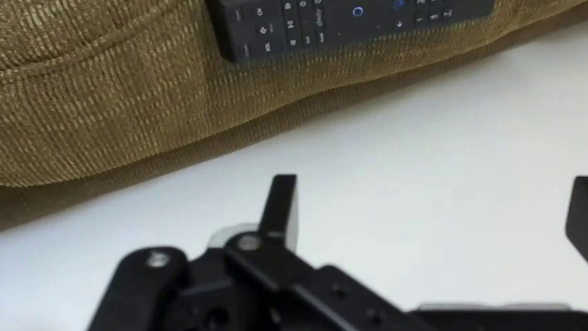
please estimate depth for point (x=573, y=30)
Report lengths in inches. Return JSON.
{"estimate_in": 19.9}
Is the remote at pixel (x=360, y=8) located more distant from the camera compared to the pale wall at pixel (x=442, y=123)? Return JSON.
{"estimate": false}
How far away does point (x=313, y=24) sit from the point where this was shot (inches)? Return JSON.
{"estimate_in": 12.0}
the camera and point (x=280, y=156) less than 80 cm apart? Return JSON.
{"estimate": true}
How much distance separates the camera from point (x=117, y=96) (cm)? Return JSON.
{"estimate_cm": 31.6}
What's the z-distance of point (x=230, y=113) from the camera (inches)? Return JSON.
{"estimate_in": 14.5}
